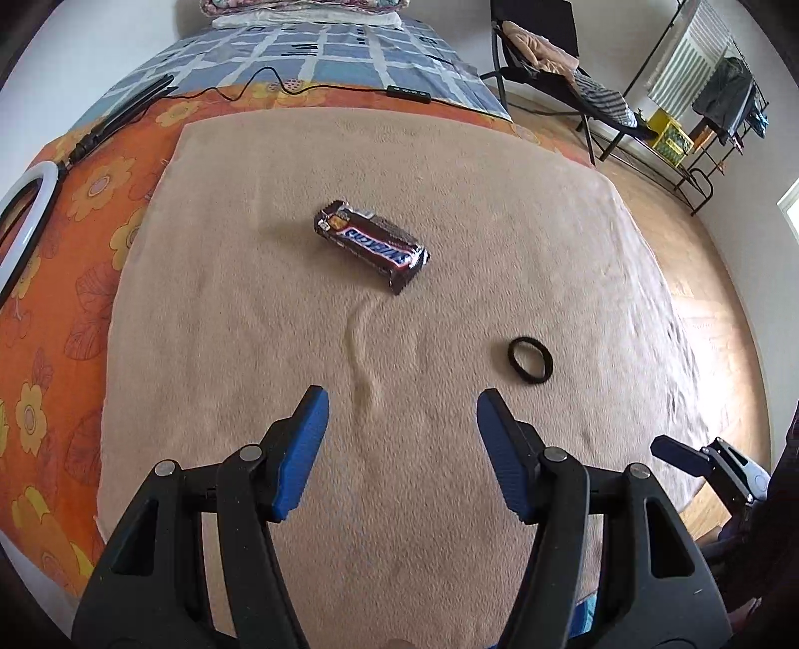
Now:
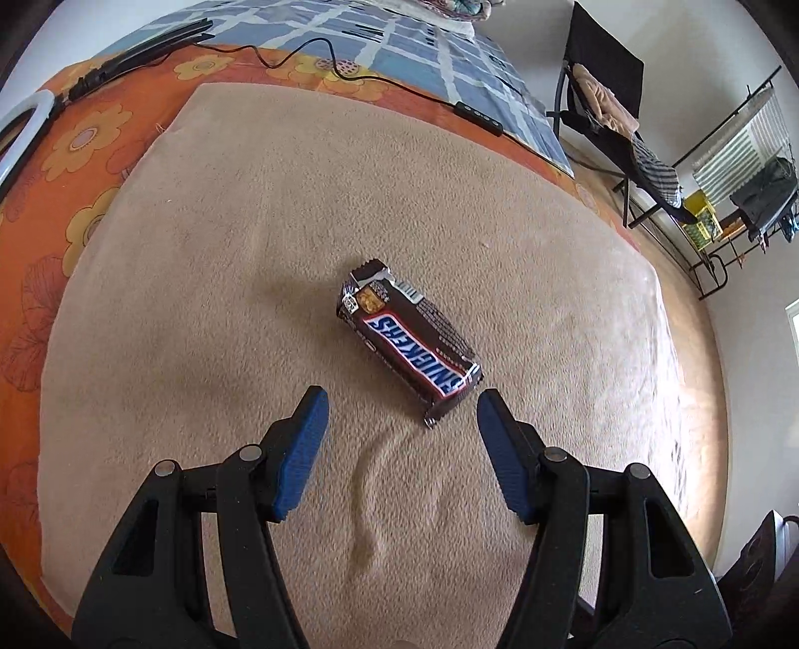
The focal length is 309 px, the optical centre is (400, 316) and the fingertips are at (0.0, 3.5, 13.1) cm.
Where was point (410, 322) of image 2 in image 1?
[367, 229]
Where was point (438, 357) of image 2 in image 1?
[390, 245]
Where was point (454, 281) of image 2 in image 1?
[398, 204]
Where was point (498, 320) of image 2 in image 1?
[439, 223]
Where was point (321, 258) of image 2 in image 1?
[301, 207]
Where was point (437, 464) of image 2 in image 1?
[408, 319]
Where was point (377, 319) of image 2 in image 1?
[344, 231]
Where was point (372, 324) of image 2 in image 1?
[341, 234]
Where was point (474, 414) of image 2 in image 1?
[431, 283]
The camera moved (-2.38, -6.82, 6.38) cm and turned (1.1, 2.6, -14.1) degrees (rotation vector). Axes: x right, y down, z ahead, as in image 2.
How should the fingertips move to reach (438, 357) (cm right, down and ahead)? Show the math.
In image 1: (390, 245)
Lens distortion: small
Corrected for the turn = (390, 245) rotated by (-1.1, -2.6, 14.1) degrees = (393, 249)
Shift in y = 249 − 357 = -108 px
Pixels from centre = 249 − 316 = -67 px
Depth = (focal length × move down − pixels from centre × move ahead) ÷ shift = (309 × (-6.82) − (-67) × 6.38) ÷ (-108) = (-2107.38 − (-427.46)) ÷ (-108) = -1679.92 ÷ (-108) = 15.6 cm
Right of the camera = (x − centre x) × depth ÷ focal length = (438 − 400) × 15.6 ÷ 309 = 1.9 cm
Down from the camera = (y − centre y) × depth ÷ focal length = (357 − 316) × 15.6 ÷ 309 = 2.1 cm
From the fingertips = (right, down, depth) − fingertips = (1.9, 2.1, 15.6) − (0.0, 3.5, 13.1) = (1.9, -1.4, 2.5) cm
Between the fingers? no
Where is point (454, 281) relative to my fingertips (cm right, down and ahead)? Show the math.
In image 1: (398, 204)
Lens distortion: too large to triangulate
Estimated depth ≈ 18.9 cm
Right of the camera = (x − centre x) × depth ÷ focal length = (454 − 400) × 18.9 ÷ 309 = 3.3 cm
Down from the camera = (y − centre y) × depth ÷ focal length = (281 − 316) × 18.9 ÷ 309 = -2.1 cm
From the fingertips = (right, down, depth) − fingertips = (3.3, -2.1, 18.9) − (0.0, 3.5, 13.1) = (3.3, -5.6, 5.8) cm
Between the fingers? no
